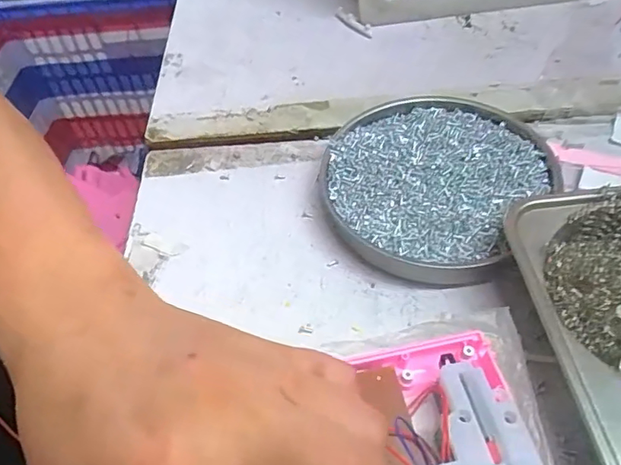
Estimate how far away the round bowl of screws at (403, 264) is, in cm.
32.1
